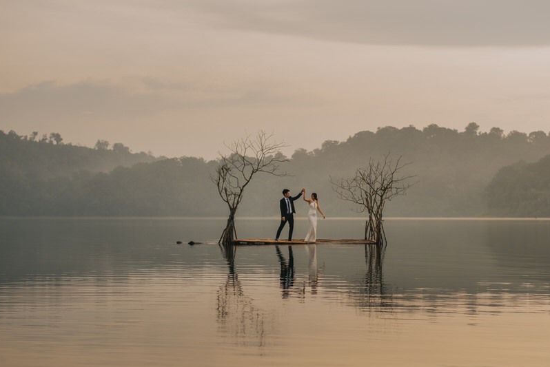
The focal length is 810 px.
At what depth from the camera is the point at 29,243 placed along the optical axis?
164ft

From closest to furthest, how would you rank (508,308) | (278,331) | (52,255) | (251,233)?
1. (278,331)
2. (508,308)
3. (52,255)
4. (251,233)

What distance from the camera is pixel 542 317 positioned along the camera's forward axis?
1493 centimetres

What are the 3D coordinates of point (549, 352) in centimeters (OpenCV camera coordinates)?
(388, 239, 1129)

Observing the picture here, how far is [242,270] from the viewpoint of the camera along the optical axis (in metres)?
26.5

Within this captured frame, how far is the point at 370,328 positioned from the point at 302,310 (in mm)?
2670

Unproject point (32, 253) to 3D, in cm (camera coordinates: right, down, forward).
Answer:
(-1123, 327, 3782)

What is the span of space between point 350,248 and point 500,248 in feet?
26.3

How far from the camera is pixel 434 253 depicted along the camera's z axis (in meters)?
37.8

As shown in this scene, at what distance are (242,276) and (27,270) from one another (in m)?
7.58

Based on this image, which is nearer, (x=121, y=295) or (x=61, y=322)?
(x=61, y=322)

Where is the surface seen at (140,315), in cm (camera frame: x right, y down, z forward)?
(-253, 249, 1525)

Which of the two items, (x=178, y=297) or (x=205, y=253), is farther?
(x=205, y=253)

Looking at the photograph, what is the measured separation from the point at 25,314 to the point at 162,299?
3341mm

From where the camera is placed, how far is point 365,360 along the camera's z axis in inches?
421

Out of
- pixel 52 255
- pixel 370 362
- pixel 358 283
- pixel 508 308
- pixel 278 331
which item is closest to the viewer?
pixel 370 362

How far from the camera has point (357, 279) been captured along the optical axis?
76.2 feet

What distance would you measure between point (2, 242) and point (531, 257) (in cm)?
3341

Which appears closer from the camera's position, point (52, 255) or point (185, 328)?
point (185, 328)

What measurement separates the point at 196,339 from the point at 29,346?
7.98 feet

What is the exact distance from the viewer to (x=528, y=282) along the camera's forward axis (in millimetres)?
22102

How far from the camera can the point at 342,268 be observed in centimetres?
2782

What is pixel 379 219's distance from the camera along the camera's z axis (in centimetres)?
4401
